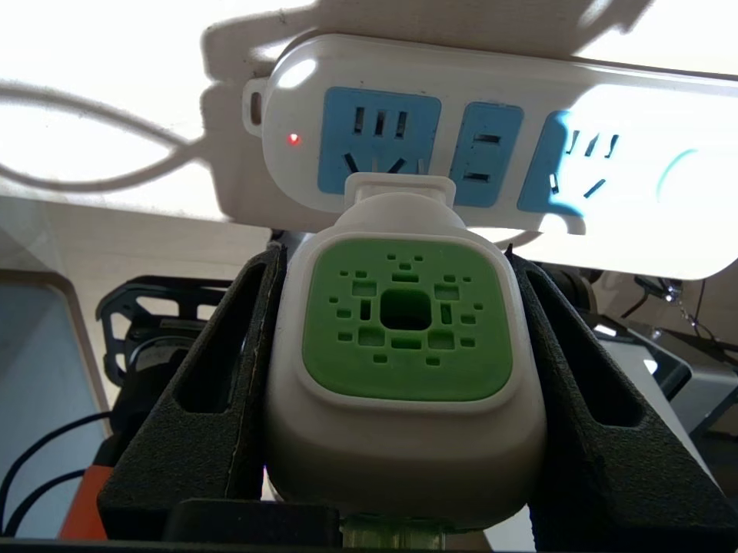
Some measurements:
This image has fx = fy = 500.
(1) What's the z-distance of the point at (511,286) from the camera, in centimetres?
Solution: That's 8.9 cm.
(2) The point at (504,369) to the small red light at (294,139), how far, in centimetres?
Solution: It's about 11.4 cm.
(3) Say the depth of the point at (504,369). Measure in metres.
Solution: Somewhere near 0.079 m.
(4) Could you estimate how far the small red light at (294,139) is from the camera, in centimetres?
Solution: 16.5 cm, roughly.
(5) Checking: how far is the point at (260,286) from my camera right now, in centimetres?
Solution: I'd estimate 10.4 cm.
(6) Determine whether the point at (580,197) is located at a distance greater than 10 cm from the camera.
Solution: yes
